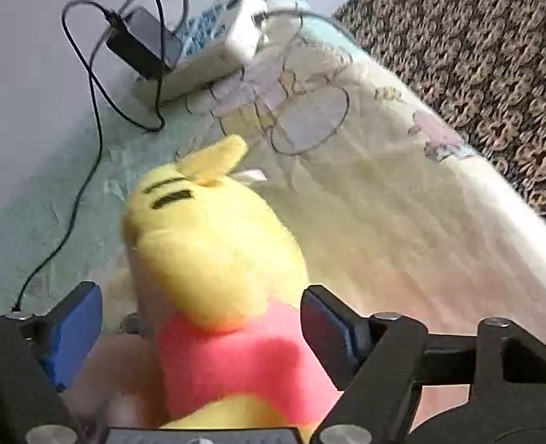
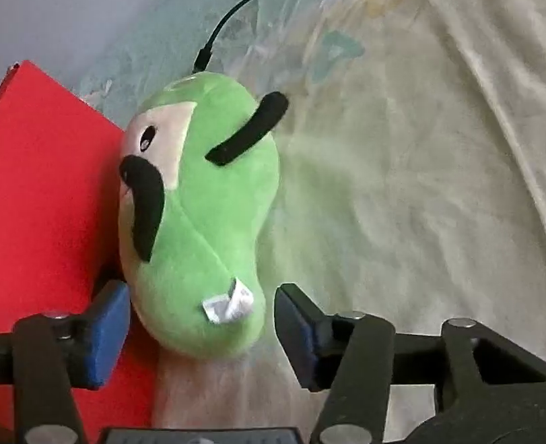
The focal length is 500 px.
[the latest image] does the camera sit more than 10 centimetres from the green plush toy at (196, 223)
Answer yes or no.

yes

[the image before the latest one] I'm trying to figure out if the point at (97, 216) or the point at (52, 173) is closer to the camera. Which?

the point at (97, 216)

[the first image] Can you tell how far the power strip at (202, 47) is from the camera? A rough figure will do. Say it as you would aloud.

forty-five centimetres

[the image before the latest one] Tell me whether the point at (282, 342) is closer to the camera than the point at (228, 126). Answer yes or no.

yes

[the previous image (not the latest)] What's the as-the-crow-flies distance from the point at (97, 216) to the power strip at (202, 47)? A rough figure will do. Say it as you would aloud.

nineteen centimetres

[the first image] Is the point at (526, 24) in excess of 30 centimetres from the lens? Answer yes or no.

yes

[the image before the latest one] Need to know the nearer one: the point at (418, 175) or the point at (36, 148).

the point at (418, 175)

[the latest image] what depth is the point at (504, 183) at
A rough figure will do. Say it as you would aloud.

sixteen centimetres

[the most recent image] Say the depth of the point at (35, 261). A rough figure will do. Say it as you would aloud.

twenty-one centimetres

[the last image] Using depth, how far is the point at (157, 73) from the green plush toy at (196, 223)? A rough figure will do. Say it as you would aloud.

thirty-three centimetres

